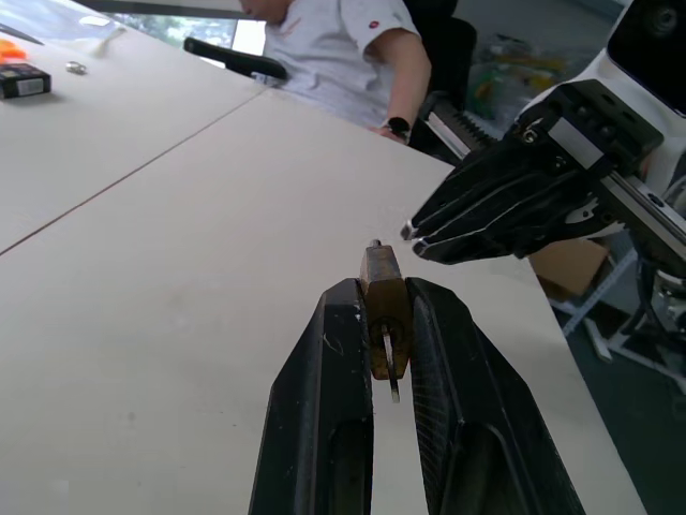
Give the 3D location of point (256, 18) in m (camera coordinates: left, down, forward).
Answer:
(0.208, -0.579, 1.000)

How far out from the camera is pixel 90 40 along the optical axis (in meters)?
0.533

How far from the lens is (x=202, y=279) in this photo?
265mm

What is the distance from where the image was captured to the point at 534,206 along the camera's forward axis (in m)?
0.141

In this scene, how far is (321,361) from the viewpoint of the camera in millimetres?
69

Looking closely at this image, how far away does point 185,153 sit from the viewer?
1.274 ft

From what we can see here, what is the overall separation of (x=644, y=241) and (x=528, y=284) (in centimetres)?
29.1

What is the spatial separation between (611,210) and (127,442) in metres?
0.204

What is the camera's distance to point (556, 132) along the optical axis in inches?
5.58

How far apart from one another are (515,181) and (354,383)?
0.105m

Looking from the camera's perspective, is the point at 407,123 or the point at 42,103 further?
the point at 407,123

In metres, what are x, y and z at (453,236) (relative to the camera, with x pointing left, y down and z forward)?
(-0.036, -0.008, 0.138)

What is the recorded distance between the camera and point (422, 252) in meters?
0.142

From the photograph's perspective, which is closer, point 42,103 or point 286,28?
point 42,103

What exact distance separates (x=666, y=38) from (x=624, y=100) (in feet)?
0.069

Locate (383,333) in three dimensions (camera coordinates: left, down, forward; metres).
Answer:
(-0.009, 0.016, 0.091)

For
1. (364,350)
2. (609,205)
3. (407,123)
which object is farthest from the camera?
(407,123)

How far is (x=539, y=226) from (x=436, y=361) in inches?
3.95

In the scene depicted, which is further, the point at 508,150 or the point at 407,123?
the point at 407,123

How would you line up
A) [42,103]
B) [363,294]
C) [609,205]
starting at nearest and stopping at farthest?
[363,294] → [609,205] → [42,103]

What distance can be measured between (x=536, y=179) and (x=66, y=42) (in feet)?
1.916

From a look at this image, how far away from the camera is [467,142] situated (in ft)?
0.530

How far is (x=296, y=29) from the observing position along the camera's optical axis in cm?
95.7
